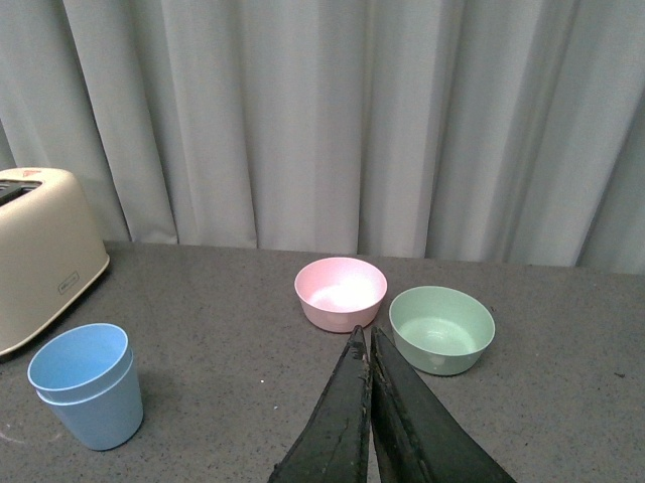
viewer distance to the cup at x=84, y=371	373 millimetres
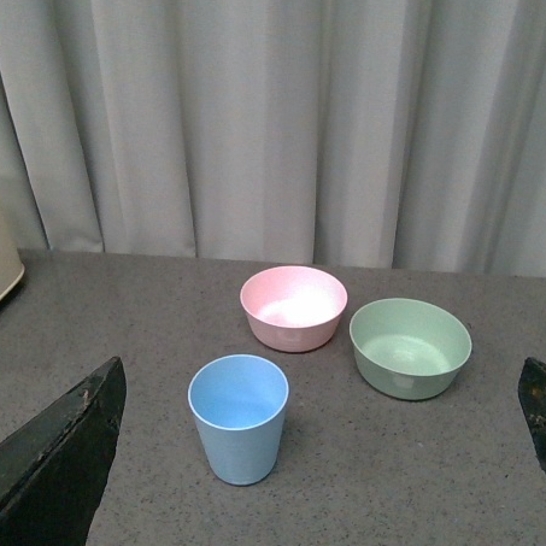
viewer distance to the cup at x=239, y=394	411 millimetres
